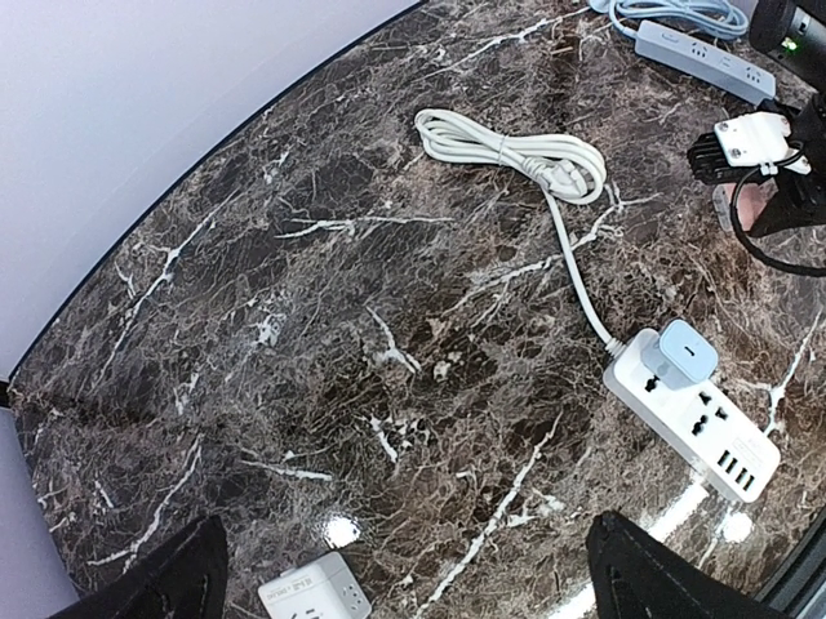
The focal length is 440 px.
[INFO] remaining stroke from the gripper tips to the white power strip at pixel (695, 418): 14.6 cm
[INFO] lateral correction for the white power strip at pixel (695, 418): right
